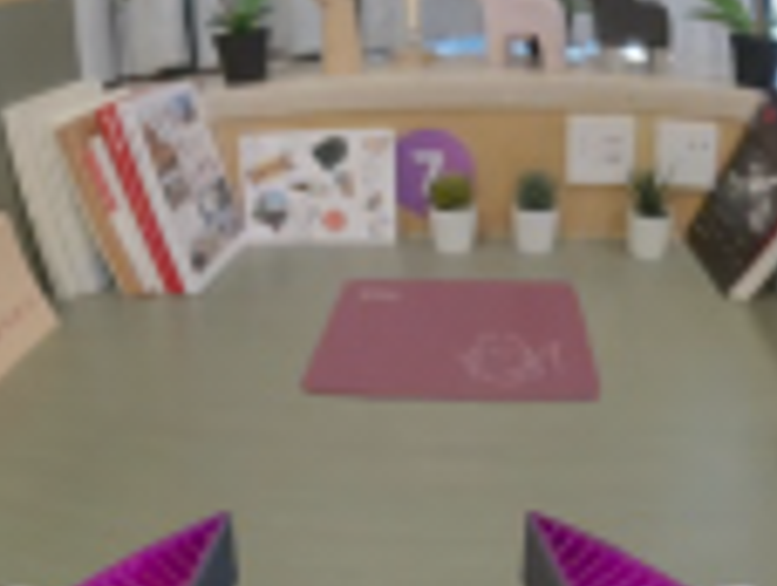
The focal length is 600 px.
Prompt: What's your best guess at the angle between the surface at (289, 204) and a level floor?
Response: ~81°

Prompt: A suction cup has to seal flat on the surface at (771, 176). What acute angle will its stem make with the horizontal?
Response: ~27°

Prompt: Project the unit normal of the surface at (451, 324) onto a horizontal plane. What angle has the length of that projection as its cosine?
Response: ~89°

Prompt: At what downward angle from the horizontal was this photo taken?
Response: ~29°

